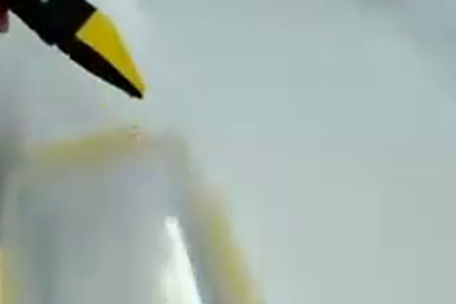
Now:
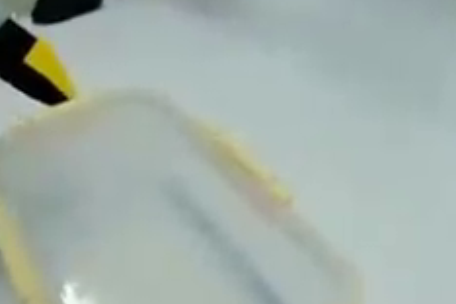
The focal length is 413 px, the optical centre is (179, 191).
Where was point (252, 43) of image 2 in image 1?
[409, 39]
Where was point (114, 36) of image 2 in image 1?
[283, 4]
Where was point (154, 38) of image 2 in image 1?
[322, 14]
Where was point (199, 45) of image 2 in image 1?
[363, 31]
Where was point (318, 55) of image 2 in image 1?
out of view
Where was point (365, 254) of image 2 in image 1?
out of view
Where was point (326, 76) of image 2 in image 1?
out of view
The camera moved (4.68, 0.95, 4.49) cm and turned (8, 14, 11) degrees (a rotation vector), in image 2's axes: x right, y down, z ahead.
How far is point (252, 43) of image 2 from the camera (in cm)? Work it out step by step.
Match in image 1: (409, 39)
Lens distortion: too large to triangulate
Estimated depth ≈ 42.9 cm
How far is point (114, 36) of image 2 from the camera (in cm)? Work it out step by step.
Match in image 1: (283, 4)
Lens distortion: too large to triangulate
Estimated depth ≈ 44.7 cm
